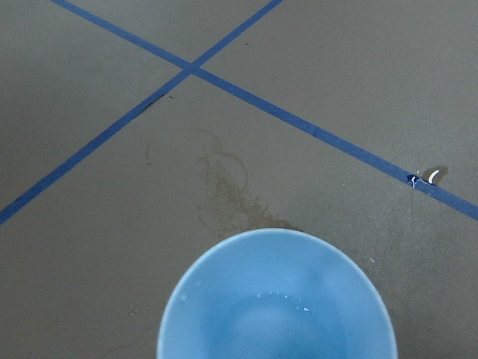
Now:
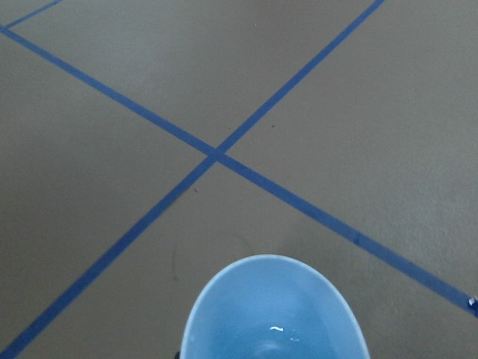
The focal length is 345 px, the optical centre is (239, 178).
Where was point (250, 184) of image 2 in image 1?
[222, 91]
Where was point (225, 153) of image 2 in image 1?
[200, 67]
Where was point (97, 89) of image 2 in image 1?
[79, 15]
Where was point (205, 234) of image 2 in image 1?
[178, 130]
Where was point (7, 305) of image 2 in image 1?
out of view
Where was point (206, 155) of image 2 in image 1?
[182, 69]
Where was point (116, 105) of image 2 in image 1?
[98, 28]
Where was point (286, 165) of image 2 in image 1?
[256, 76]
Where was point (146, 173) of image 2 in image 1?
[124, 83]
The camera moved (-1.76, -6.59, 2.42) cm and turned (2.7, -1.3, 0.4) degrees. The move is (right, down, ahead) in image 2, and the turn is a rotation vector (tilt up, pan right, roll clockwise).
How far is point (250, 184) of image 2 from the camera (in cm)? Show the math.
Same point in image 1: (222, 91)
Lens distortion: small
With the camera's turn undone = (222, 91) rotated by (-2.7, 1.3, -0.4) degrees = (229, 108)
Parallax in y = 108 - 184 = -76 px
Pixels from centre = 108 - 178 = -70 px
Depth = (focal length × move down - pixels from centre × move ahead) / parallax = (345 × (-6.59) - (-70) × 2.42) / (-76) = (-2273.55 - (-169.4)) / (-76) = -2104.15 / (-76) = 27.7 cm
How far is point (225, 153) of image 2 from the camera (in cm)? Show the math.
Same point in image 1: (200, 67)
Lens distortion: small
With the camera's turn undone = (200, 67) rotated by (-2.7, 1.3, -0.4) degrees = (208, 85)
Parallax in y = 85 - 153 = -68 px
Pixels from centre = 85 - 178 = -93 px
Depth = (focal length × move down - pixels from centre × move ahead) / parallax = (345 × (-6.59) - (-93) × 2.42) / (-68) = (-2273.55 - (-225.06)) / (-68) = -2048.49 / (-68) = 30.1 cm
